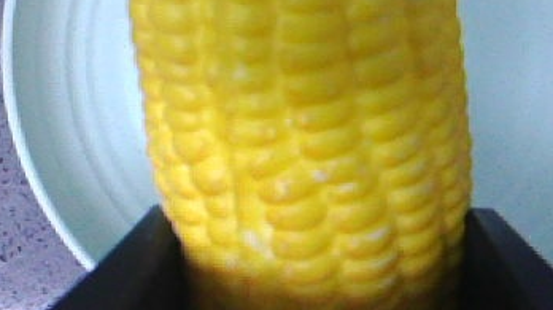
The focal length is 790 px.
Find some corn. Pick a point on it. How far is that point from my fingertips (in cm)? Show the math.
Where the fingertips would meet: at (327, 266), depth: about 12.0 cm
Corn: at (297, 37), depth: about 9.1 cm
Forward = object depth - fingertip depth = 9.1 - 12.0 = -2.9 cm
Right of the fingertips: about -0.3 cm
Down from the fingertips: about -3.4 cm
Straight-line distance = sqrt(forward^2 + right^2 + down^2) = sqrt((-2.9)^2 + (-0.3)^2 + (-3.4)^2) = 4.5 cm
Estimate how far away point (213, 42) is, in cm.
9.3
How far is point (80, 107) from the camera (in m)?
0.251
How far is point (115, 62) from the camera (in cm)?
25.8
